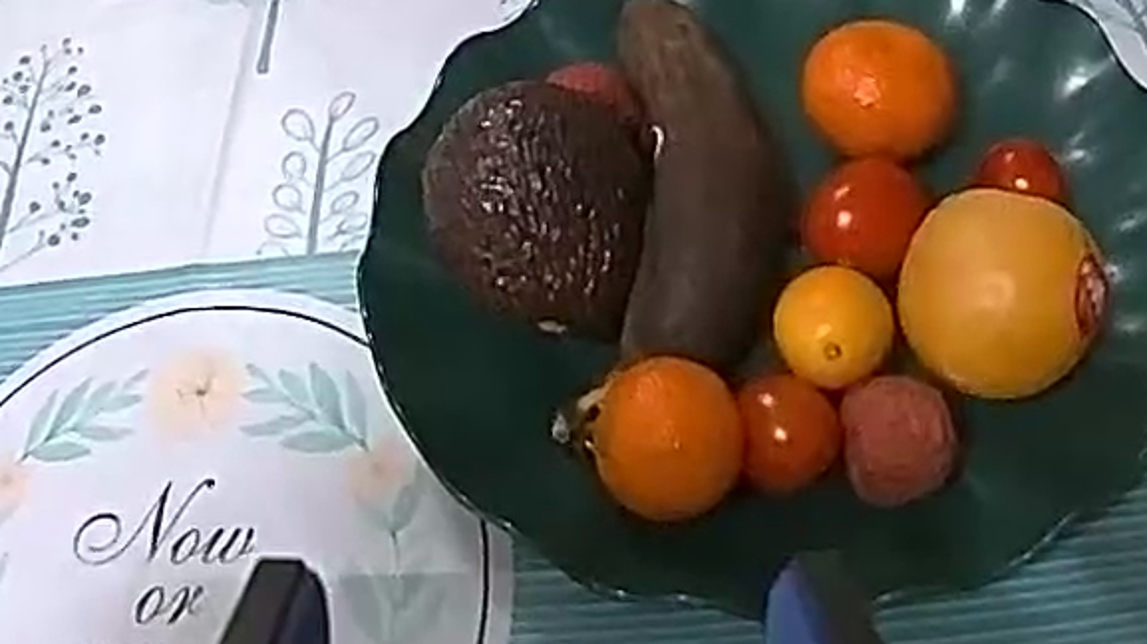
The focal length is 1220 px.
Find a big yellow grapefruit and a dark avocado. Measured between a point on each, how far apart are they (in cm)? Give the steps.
Big yellow grapefruit: pixel (1000, 295), depth: about 27.9 cm
Dark avocado: pixel (537, 209), depth: about 31.3 cm
Offset in the image plane: about 11.4 cm
Depth offset = 31.3 - 27.9 = 3.4 cm
Total distance = sqrt(offset in the image plane^2 + depth offset^2) = sqrt(11.4^2 + 3.4^2) = 11.9 cm
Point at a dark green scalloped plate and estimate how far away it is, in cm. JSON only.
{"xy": [1120, 120], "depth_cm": 33.2}
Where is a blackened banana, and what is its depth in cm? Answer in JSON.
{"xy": [702, 189], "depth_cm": 32.3}
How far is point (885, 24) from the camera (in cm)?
34.5
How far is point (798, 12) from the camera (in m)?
0.39
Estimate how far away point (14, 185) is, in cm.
43.0
